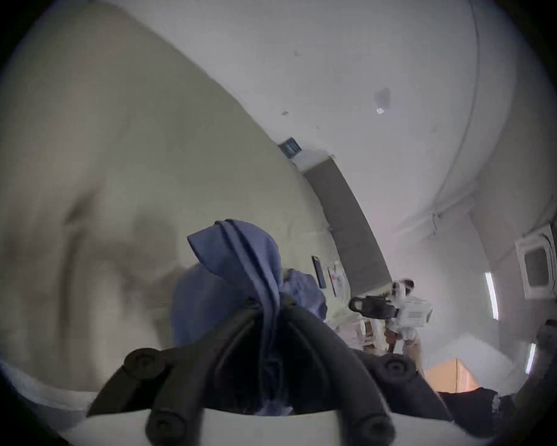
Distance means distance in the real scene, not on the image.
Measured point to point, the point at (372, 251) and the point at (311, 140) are 0.991 m apart.
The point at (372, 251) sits 1.047 m from the camera.
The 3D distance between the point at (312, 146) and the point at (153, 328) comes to 1.545 m.
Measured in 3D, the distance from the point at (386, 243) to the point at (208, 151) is 6.049 m.
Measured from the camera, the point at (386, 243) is 5.058 m away.
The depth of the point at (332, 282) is 0.840 m.
